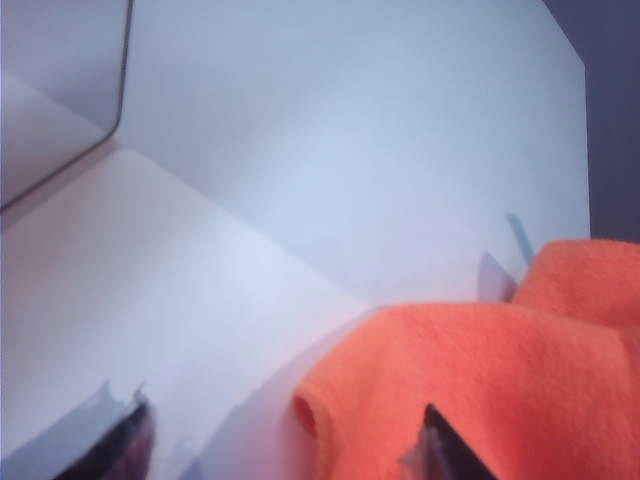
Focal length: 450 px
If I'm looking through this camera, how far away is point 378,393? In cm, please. I'd say 16.2cm.
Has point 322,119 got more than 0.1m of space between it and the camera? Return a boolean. True
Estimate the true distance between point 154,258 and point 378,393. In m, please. ~0.089m
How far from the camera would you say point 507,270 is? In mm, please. Roughly 299mm from the viewpoint.
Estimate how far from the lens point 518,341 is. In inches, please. That's 7.0in.
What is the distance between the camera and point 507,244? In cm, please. Looks like 31.4cm.
